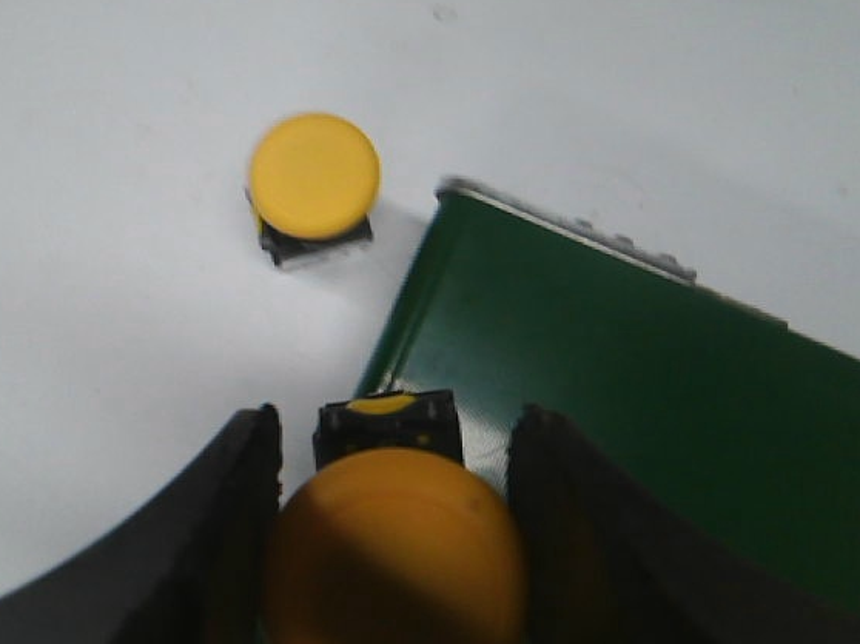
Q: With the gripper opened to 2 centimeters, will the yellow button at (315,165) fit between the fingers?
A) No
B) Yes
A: A) No
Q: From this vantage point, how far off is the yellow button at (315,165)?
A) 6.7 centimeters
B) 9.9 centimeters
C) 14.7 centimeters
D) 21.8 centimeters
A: D) 21.8 centimeters
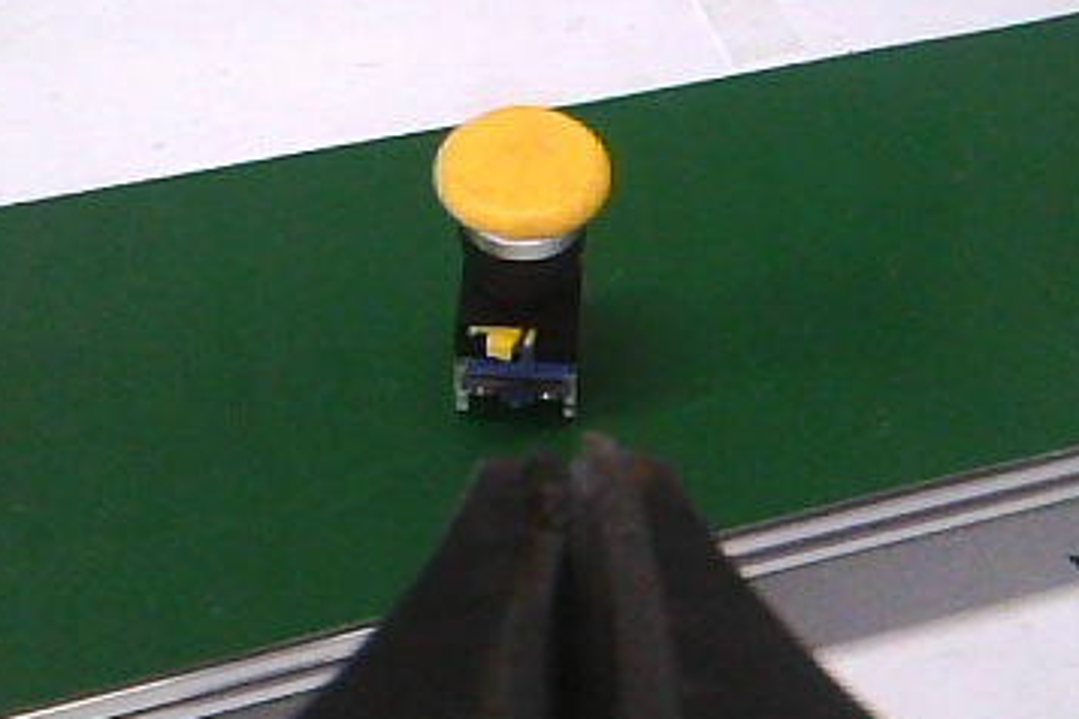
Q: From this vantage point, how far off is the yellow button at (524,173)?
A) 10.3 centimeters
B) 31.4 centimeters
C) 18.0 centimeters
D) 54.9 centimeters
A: B) 31.4 centimeters
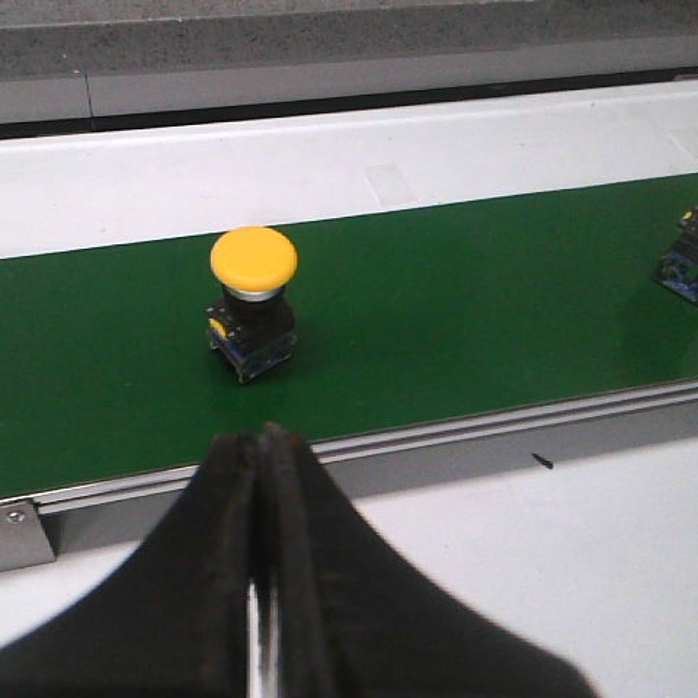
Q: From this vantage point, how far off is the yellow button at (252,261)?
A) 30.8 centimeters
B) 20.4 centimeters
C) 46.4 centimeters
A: A) 30.8 centimeters
